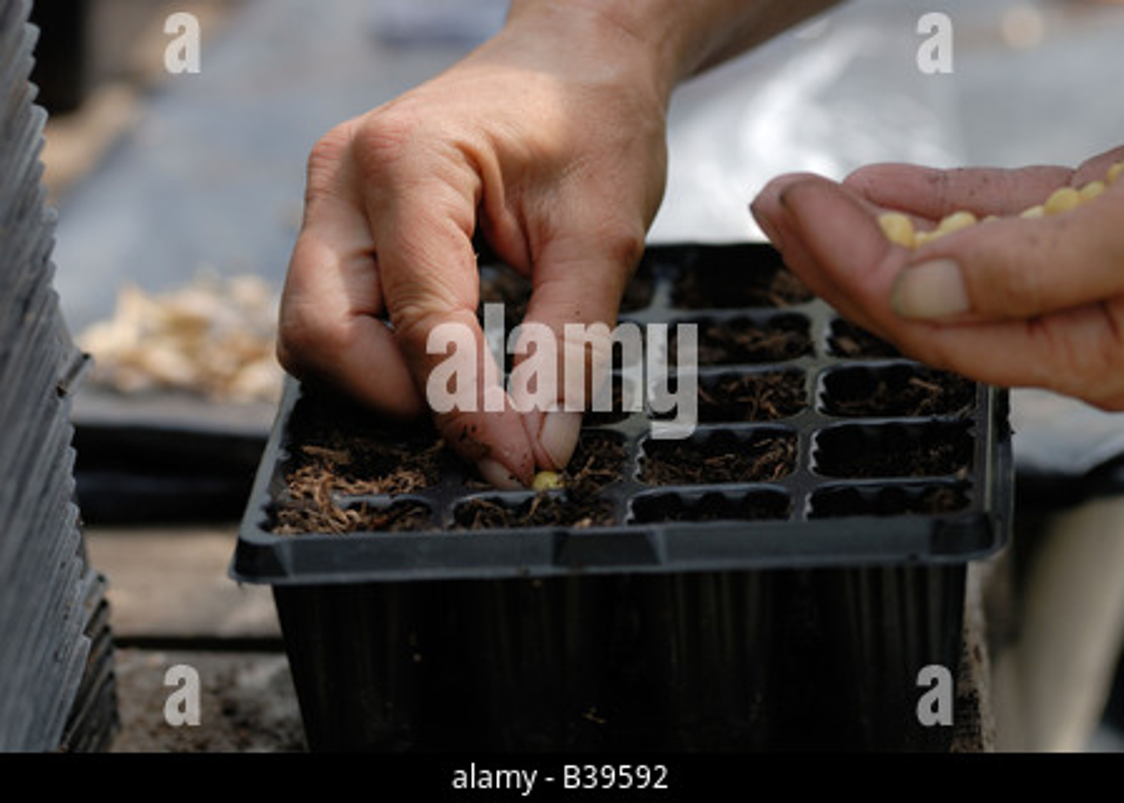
The depth of the black plastic seed tray near x=646, y=545 is 646 millimeters.
From the lens, the point at x=776, y=294 is about 823 millimeters away.
Measured from the camera, the closer of the point at x=372, y=350 and the point at x=1112, y=460 is the point at x=372, y=350.
The point at x=580, y=347 is at a depth of 715 millimeters.
